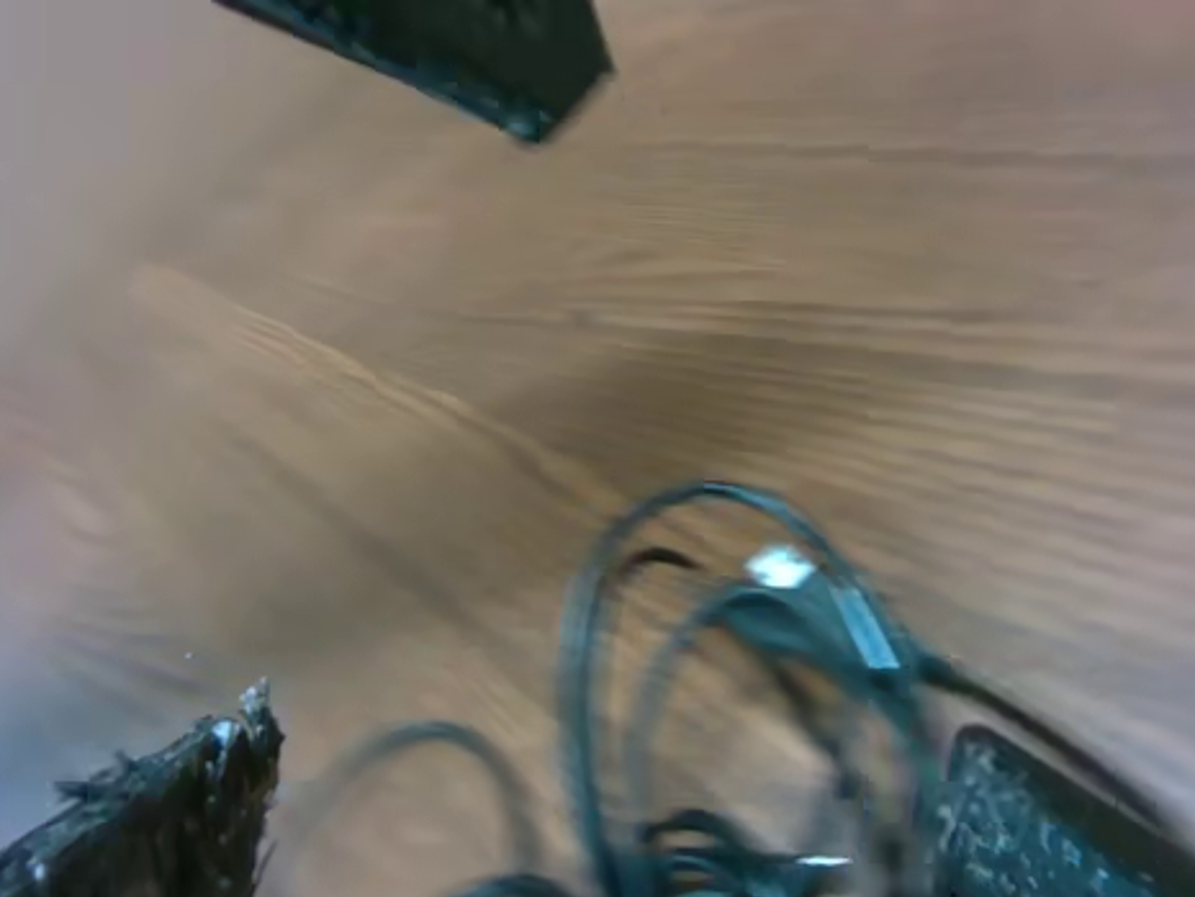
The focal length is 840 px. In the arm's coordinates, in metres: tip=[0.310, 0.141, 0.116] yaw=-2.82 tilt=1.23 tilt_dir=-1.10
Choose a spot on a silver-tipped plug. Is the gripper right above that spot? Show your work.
Silver-tipped plug: pixel (815, 605)
Going straight down, the gripper lands: below the picture
Error right in the picture ~ 0.010 m
Error up in the picture ~ 0.101 m
Picture right, in the arm's axes = (cos(yaw), sin(yaw)) = (cos(-2.82), sin(-2.82)) = (-0.949, -0.316)
Picture up, in the arm's axes = (-sin(yaw), cos(yaw)) = (0.316, -0.949)
Move = error right * picture right + error up * picture up = 0.010 * (-0.949, -0.316) + 0.101 * (0.316, -0.949) = (0.022, -0.099) m
New position = tip + move = (0.310, 0.141) + (0.022, -0.099) = (0.332, 0.042) m
Distance to move = sqrt(0.022**2 + (-0.099)**2) = 0.101 m
Lined up (within 0.02 m)? 0.101 >= 0.02, so no
